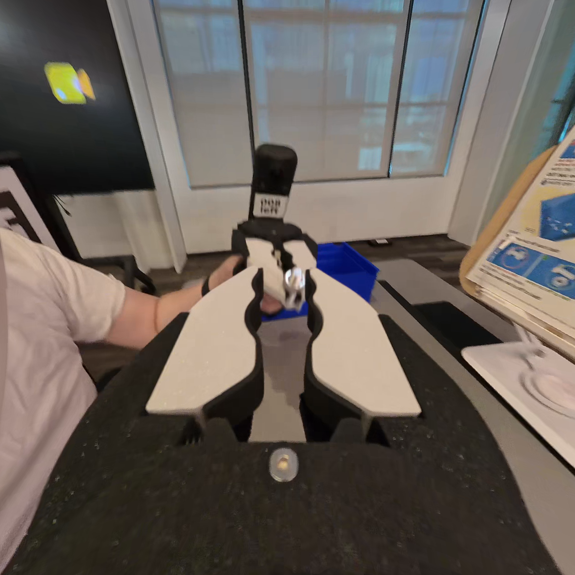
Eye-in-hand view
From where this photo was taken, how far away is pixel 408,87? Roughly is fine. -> 2.6 metres
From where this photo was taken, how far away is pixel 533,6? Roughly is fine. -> 2.1 metres
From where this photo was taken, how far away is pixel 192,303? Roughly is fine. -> 0.4 metres
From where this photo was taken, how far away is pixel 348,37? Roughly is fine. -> 2.3 metres
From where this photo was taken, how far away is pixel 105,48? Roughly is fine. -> 1.2 metres
